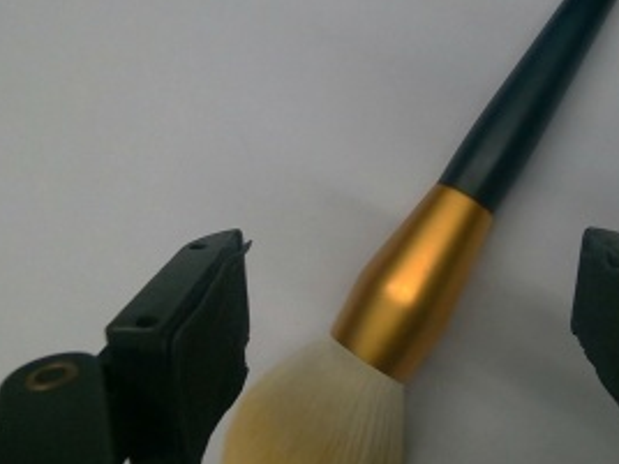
### Find the real distance, not the image one, between the makeup brush at 421,287 and point 148,393. Use a full sentence.
A string stretched from the makeup brush at 421,287 to point 148,393 would measure 7.4cm.

### Which one's further back, point 102,165 or the makeup brush at 421,287? Use a full sentence.
Of point 102,165 and the makeup brush at 421,287, the more distant from the viewpoint is point 102,165.

### Judging from the image, how far is point 102,165 from point 250,292? Use a full sentence.
The segment joining point 102,165 and point 250,292 has a length of 7.6cm.

### Does point 412,26 or point 465,273 sit farther from the camera? Use a full sentence.
Measured from the camera, the farther of point 412,26 and point 465,273 is point 412,26.

### Work out whether point 54,72 or point 148,393 is the more distant one. Use a full sentence.
Of point 54,72 and point 148,393, the more remote from the camera is point 54,72.

